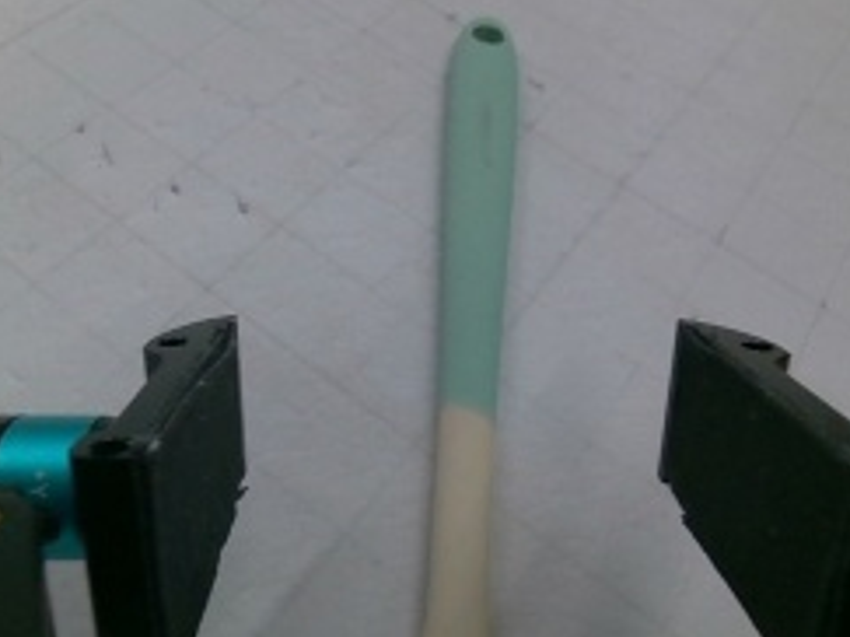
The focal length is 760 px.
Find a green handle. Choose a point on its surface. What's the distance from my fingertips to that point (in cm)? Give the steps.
Where the fingertips would meet: pixel (451, 377), depth ≈ 11.2 cm
Green handle: pixel (480, 127), depth ≈ 16.3 cm
Forward = object depth − fingertip depth = 16.3 − 11.2 = 5.1 cm
Right of the fingertips ≈ 1.1 cm
Down from the fingertips ≈ -5.1 cm
Straight-line distance = √(forward² + right² + down²) = √(5.1² + 1.1² + (-5.1)²) = 7.3 cm
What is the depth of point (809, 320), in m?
0.152
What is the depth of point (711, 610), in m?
0.120
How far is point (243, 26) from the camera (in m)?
0.178
